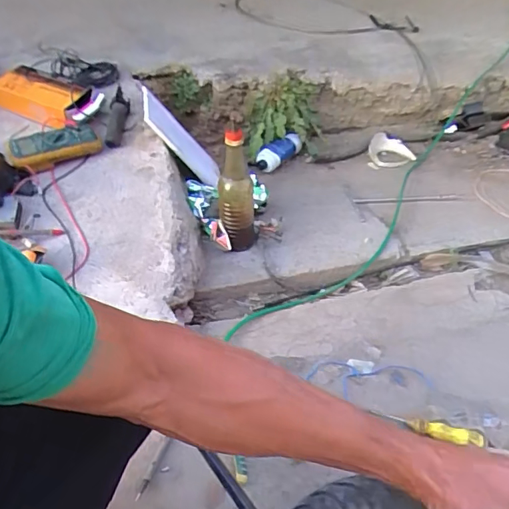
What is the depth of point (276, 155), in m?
1.358
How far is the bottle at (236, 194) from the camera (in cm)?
103.6
